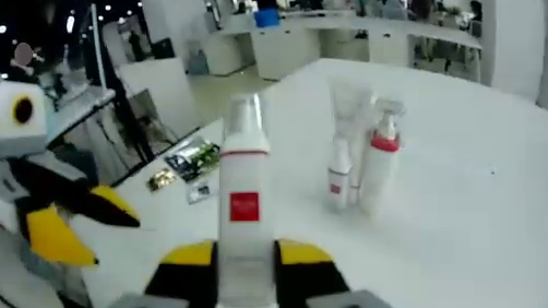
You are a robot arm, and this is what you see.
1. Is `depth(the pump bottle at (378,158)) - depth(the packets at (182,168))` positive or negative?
Negative.
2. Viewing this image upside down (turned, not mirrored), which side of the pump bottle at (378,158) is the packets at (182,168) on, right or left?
Right.
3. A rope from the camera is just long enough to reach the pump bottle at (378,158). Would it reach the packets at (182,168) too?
No.
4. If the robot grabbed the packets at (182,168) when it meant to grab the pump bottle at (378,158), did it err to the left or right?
Left.
